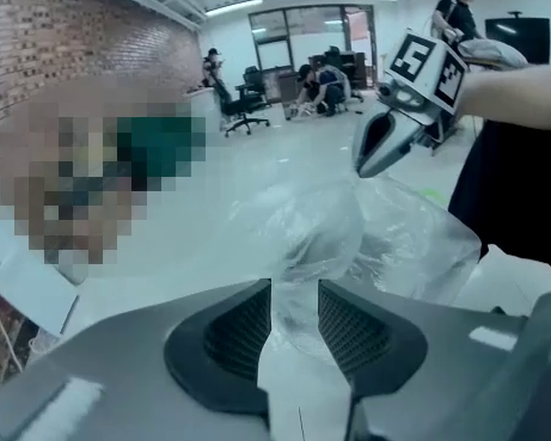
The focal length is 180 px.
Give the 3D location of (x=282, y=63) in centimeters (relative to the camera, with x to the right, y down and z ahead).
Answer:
(10.8, -405.2, 366.1)

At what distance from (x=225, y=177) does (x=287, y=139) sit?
836 mm

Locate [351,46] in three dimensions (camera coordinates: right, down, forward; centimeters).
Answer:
(204.7, -477.9, 332.6)

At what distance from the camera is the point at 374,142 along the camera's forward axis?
0.227 m

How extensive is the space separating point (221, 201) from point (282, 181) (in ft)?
1.365

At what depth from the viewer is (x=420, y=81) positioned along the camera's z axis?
12.4 cm

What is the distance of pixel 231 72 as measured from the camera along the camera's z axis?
3658 mm

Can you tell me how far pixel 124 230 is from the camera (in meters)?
1.150

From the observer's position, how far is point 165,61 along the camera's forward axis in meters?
2.063

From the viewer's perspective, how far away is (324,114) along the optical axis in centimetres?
238.9

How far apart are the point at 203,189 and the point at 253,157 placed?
55.7cm

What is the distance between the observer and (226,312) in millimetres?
69

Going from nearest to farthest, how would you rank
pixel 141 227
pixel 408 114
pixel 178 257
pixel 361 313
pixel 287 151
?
pixel 361 313 < pixel 408 114 < pixel 178 257 < pixel 141 227 < pixel 287 151

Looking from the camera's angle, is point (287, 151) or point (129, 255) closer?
point (129, 255)

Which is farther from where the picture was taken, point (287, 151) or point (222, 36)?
point (222, 36)

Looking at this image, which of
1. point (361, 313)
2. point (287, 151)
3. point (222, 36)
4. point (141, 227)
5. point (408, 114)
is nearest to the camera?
point (361, 313)

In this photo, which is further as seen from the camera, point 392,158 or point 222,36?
point 222,36

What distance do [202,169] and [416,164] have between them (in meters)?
1.818

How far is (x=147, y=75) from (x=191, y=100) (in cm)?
93.9

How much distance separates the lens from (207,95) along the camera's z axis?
264.6 cm

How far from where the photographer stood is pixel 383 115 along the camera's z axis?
0.195 metres

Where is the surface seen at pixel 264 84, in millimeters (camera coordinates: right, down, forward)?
(-349, -3545, 3939)

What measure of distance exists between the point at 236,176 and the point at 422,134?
1.318 m
